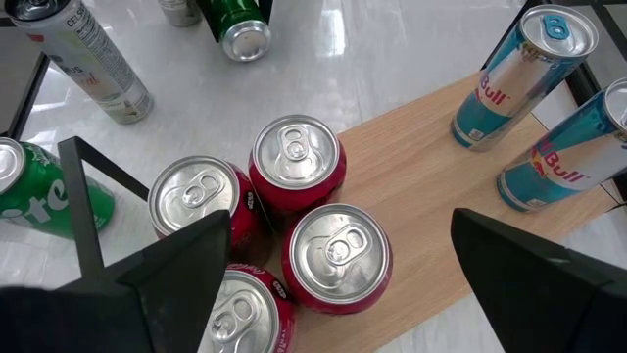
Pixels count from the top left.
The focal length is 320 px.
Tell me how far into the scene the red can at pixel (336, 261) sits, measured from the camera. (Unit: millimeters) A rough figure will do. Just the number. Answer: 176
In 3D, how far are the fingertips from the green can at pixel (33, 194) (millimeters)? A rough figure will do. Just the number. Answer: 282
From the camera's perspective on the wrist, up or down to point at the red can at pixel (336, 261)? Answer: down
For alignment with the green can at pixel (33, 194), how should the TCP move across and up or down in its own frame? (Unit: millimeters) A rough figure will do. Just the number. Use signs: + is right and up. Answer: (-240, -50)
